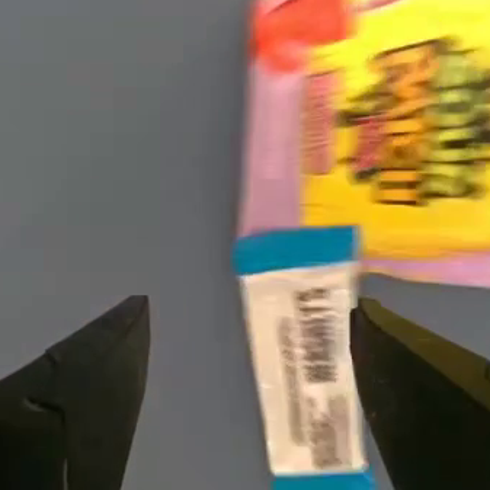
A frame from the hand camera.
1. To increase the distance from the yellow packet near <425, 130>, which vertical direction in the image should the gripper take?
down
2. which way must the yellow packet near <425, 130> travel sideways to end up centred in the photo?
left
3. Which way, left or right, should the blue-and-white bar near <301, 361> be dragged across the image to reach the yellow packet near <425, 130>?
right
4. Compared to the blue-and-white bar near <301, 361>, which way vertically is the yellow packet near <425, 130> in the image, down or up?
up
5. Will the fingertips go beyond the yellow packet near <425, 130> if the gripper is pushed forward 3 cm?
yes
